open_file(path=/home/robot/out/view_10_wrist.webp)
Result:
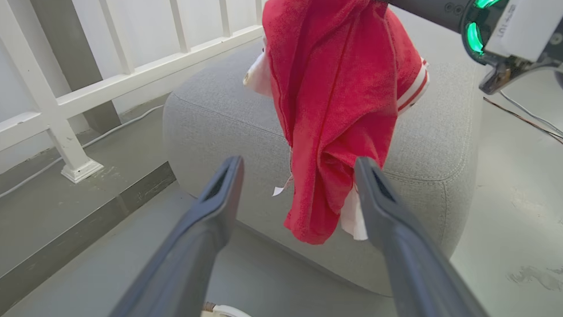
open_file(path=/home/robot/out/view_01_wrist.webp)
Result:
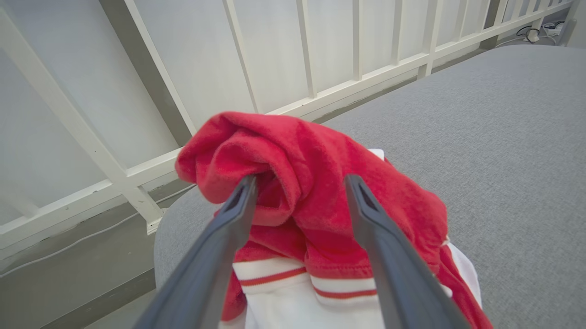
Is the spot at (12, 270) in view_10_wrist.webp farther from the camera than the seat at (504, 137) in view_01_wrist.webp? Yes
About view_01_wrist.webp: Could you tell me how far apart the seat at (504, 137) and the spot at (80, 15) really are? Approximately 88.5 cm
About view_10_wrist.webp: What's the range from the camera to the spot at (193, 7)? Approximately 93.8 cm
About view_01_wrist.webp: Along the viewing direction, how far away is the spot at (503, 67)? Approximately 41.8 cm
